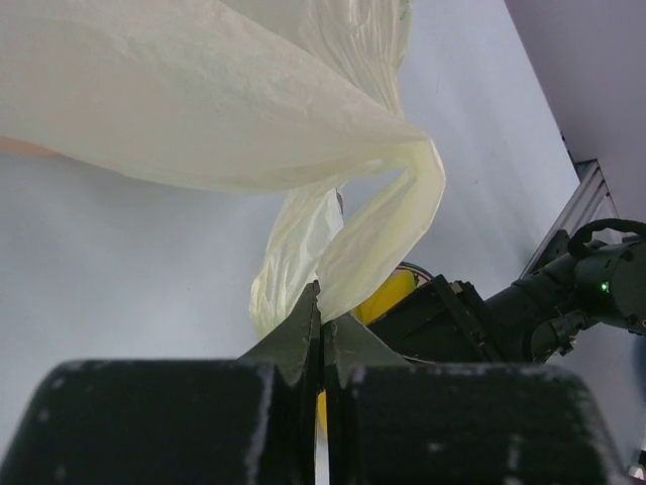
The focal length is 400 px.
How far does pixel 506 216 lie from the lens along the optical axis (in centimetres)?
59.4

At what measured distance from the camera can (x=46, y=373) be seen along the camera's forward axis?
26.8 centimetres

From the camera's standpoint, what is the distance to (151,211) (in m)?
0.315

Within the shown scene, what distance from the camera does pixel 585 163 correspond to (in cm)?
78.3

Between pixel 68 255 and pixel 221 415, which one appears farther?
pixel 68 255

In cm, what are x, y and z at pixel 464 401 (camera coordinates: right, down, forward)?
(1.2, 1.3, 3.3)

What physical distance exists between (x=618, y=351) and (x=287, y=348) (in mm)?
913

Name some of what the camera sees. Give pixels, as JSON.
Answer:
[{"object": "bag", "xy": [202, 101]}]

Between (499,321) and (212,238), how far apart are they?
242 millimetres

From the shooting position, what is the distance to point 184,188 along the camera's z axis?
0.329 meters

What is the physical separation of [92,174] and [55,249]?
0.061 metres

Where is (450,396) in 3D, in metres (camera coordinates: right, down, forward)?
(0.010, 0.013, 0.033)

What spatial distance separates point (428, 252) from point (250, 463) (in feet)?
1.572

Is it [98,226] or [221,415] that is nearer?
[221,415]

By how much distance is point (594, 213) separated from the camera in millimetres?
755

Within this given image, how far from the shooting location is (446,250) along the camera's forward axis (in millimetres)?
511

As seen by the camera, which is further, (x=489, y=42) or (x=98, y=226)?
(x=489, y=42)

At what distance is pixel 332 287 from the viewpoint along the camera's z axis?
0.404 ft
